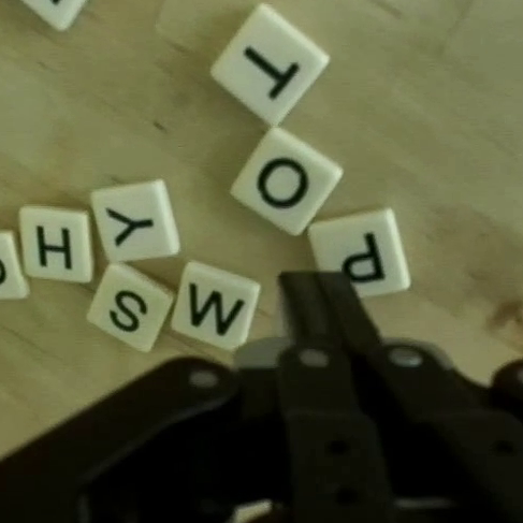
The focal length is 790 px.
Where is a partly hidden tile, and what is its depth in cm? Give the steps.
Pixel: (354, 241)
Edges: (317, 265), (401, 248)
Apparent span = sqrt((401 - 317)^2 + (265 - 248)^2) = 86 px
True span ≈ 1.9 cm
Depth = focal length * true span / apparent span = 790 * 1.9 / 86 = 17.5 cm
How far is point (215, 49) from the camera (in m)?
0.171
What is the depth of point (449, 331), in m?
0.178
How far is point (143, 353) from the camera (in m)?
0.207
